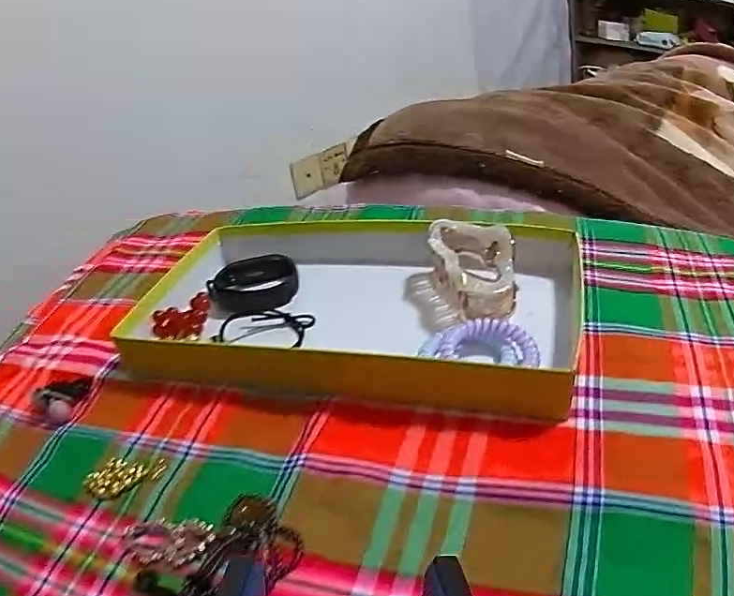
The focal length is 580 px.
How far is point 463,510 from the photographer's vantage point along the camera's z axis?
23.5 cm

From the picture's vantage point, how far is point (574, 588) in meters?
0.20

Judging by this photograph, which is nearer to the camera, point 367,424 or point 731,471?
point 731,471

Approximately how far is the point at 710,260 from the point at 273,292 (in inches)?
12.70

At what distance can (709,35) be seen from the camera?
179.6 cm

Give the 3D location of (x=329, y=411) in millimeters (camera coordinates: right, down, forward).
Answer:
(-20, 60, 300)

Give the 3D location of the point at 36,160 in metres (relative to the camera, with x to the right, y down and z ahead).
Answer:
(-0.564, -0.271, 0.878)

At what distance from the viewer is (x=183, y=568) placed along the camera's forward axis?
22.7 cm

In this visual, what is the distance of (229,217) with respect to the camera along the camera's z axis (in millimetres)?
552

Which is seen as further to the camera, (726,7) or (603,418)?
(726,7)

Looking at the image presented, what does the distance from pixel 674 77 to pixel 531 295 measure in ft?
2.72

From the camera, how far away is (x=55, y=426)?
0.33 meters

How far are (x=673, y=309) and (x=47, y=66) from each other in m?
0.99

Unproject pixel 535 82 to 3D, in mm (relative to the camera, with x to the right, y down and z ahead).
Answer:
(625, -834, 2012)

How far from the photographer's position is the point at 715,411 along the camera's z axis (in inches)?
10.26

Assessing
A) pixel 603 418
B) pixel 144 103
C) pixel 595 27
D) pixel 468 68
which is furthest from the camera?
pixel 595 27

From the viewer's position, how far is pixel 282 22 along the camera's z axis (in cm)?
118.7

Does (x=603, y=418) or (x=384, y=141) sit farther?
(x=384, y=141)

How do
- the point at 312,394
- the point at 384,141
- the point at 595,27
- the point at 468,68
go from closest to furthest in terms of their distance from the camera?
the point at 312,394 → the point at 384,141 → the point at 468,68 → the point at 595,27

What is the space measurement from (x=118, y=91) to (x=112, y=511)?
3.031ft

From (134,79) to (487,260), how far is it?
2.944ft

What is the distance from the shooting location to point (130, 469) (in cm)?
28.3

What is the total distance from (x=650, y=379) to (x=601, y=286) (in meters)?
0.10
